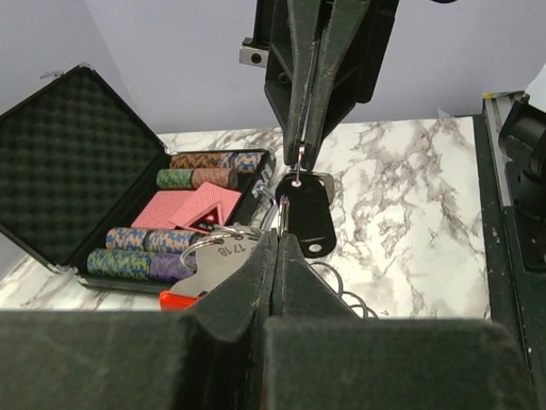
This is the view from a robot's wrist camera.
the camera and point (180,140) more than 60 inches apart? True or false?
false
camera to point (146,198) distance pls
28.0 inches
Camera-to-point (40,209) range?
23.6 inches
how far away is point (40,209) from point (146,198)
6.3 inches
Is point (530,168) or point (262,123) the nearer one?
point (530,168)
